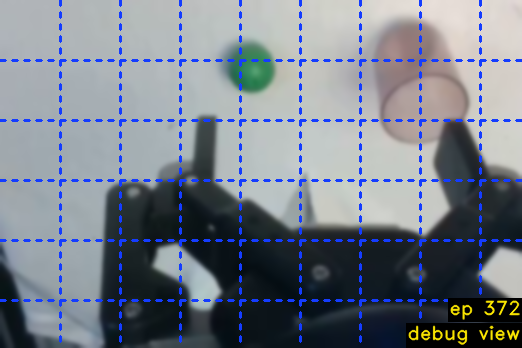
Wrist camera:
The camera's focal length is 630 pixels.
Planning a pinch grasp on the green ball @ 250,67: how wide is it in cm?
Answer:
About 4 centimetres across.
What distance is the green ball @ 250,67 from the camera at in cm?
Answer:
57 centimetres from the camera.
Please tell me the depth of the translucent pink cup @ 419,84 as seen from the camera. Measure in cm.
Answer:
It's 50 centimetres away.
